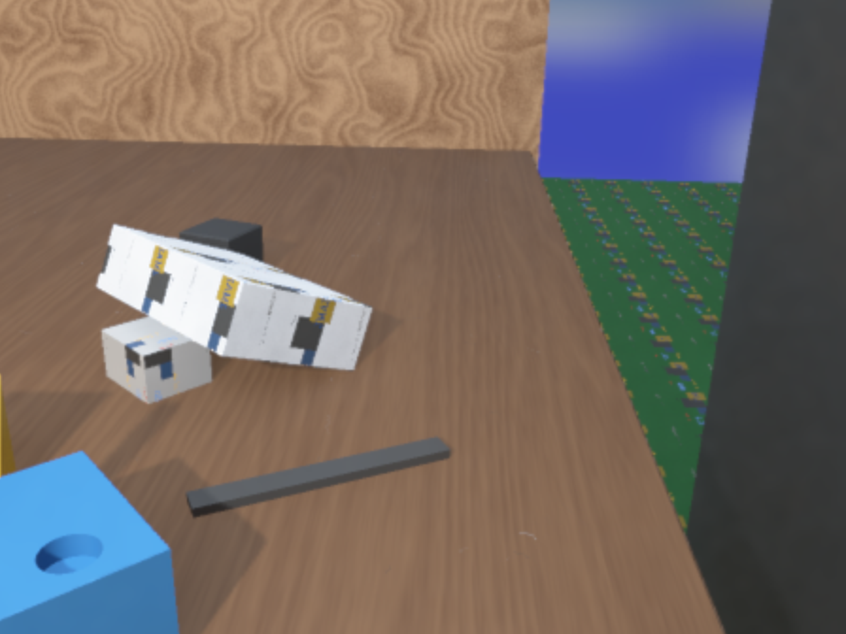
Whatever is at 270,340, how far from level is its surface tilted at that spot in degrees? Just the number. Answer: 90
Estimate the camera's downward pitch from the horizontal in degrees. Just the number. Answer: 22
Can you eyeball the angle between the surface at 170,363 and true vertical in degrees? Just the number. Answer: 0
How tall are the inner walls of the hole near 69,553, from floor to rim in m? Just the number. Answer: 0.009
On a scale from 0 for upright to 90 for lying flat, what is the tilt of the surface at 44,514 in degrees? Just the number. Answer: 90
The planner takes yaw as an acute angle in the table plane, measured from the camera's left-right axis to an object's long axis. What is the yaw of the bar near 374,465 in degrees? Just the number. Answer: 26
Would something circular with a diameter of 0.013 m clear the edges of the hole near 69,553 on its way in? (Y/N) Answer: Y
